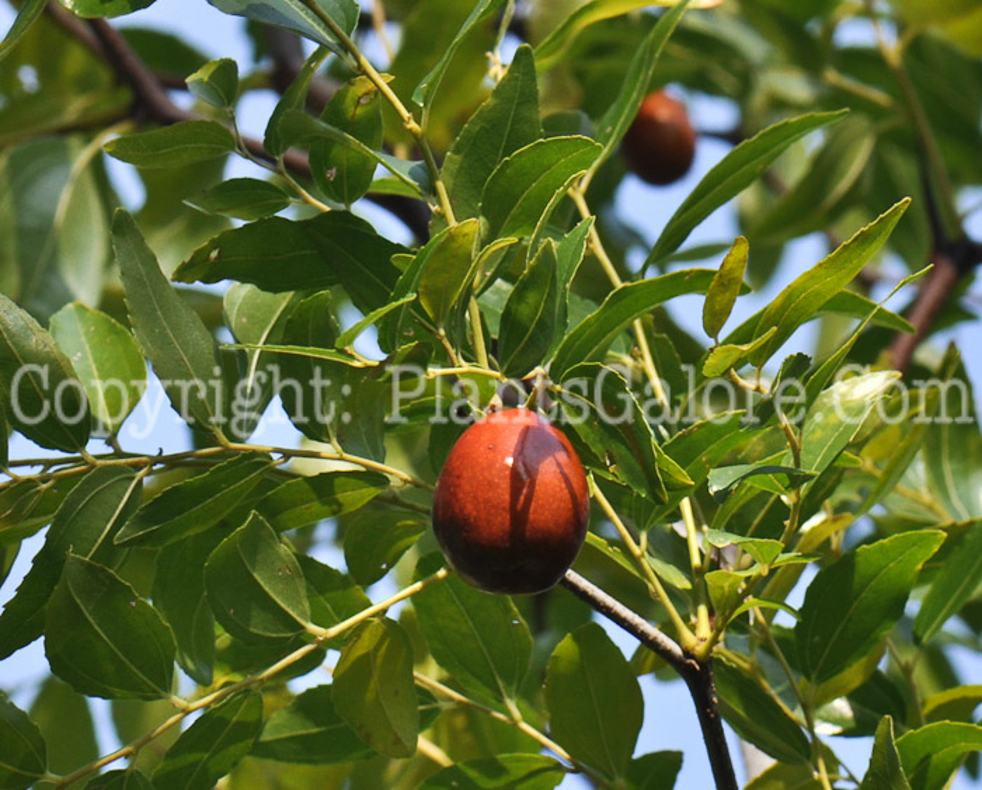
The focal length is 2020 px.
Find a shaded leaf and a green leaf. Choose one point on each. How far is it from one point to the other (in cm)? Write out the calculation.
Shaded leaf: pixel (166, 327), depth ≈ 33.3 cm
Green leaf: pixel (300, 257), depth ≈ 33.7 cm
Offset in the image plane ≈ 2.5 cm
Depth offset = 33.7 − 33.3 = 0.4 cm
Total distance = √(offset in the image plane² + depth offset²) = √(2.5² + 0.4²) = 2.5 cm
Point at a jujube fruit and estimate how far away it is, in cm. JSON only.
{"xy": [511, 504], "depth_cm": 30.9}
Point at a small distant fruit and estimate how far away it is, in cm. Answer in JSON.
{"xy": [660, 141], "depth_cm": 63.3}
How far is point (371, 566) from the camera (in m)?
0.36
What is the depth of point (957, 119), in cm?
57.1
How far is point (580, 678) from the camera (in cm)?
35.6
